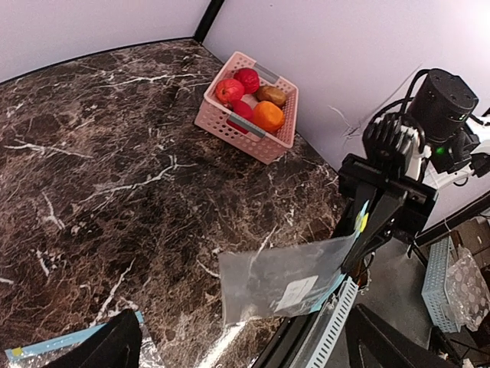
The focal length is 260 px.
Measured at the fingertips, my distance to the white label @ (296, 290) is 122mm.
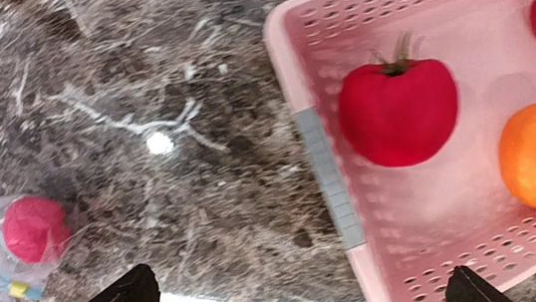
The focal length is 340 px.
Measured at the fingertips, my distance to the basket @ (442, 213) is 189mm.
